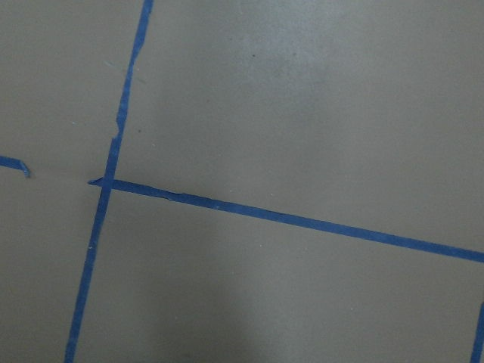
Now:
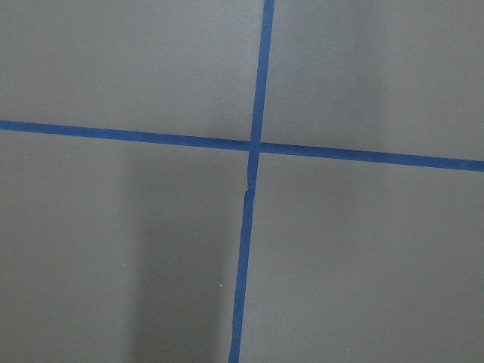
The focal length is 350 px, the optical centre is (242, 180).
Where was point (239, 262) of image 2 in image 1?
out of view
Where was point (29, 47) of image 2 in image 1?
[275, 131]
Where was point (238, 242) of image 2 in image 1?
[469, 352]
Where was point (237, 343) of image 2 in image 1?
out of view
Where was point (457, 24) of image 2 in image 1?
out of view
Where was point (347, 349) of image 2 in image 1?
out of view
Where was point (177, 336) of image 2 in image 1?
out of view
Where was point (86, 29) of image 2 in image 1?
[338, 122]
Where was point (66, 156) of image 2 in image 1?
[306, 250]
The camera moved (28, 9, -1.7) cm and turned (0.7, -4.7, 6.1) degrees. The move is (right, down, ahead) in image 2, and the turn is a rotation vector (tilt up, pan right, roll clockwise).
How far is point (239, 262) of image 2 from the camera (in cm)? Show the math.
Match in image 1: out of view, so can't triangulate
Depth by eye ≈ 34.7 cm
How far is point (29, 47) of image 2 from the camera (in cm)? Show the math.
Match in image 1: (275, 131)
Lens distortion: small
With the camera's turn undone = (275, 131) rotated by (-0.7, 4.7, -6.1) degrees = (299, 130)
Shift in x = 299 − 29 = 270 px
Pixels from centre = 299 − 242 = 57 px
Depth = (focal length × move right − pixels from centre × move ahead) / shift = (350 × 28 − 57 × (-1.7)) / 270 = (9800 − (-96.9)) / 270 = 9896.9 / 270 = 36.7 cm
